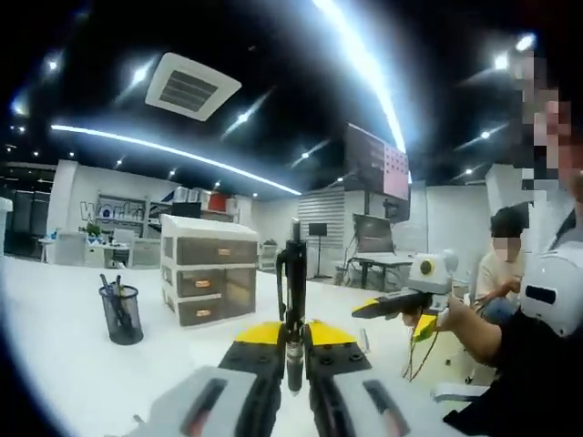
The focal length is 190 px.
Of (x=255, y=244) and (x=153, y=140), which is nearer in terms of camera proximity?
(x=255, y=244)

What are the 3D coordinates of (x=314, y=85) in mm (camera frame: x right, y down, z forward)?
(233, -1789, 1871)

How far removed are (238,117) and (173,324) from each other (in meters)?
2.98

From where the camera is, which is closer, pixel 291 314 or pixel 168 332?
pixel 291 314

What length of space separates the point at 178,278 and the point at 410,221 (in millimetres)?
5055

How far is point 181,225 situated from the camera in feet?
1.13

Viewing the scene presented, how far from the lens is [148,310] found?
0.36 metres

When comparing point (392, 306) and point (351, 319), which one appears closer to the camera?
point (392, 306)

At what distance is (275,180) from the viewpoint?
521.0 cm

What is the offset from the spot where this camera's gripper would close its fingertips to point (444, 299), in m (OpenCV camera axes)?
(0.228, 0.055, 0.087)

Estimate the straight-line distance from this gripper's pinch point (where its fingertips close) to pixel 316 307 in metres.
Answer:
0.51

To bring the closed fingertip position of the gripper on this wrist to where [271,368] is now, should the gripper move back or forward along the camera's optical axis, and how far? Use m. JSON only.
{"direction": "back", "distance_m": 0.060}

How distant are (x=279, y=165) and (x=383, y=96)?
3027 mm

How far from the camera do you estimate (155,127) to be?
7.574ft

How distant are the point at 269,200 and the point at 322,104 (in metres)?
4.36

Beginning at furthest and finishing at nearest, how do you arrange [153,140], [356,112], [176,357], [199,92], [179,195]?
[179,195]
[153,140]
[356,112]
[199,92]
[176,357]

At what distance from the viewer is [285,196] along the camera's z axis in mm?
6108

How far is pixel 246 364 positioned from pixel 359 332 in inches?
15.10

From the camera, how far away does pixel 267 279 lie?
1.00m

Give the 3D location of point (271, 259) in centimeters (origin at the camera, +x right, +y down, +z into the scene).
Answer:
(-54.4, 65.5, 416.8)

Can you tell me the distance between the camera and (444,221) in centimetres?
371.6

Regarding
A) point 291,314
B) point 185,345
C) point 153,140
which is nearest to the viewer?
point 291,314

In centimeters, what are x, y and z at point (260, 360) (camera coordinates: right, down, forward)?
(-1.5, 5.7, 7.0)

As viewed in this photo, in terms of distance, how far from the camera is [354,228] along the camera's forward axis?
979 mm

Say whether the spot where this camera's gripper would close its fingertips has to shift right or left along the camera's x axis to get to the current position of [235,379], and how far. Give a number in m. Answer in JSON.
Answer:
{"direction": "left", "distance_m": 0.020}

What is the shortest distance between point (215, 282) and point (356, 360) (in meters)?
0.40

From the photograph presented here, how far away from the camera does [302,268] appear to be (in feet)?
0.30
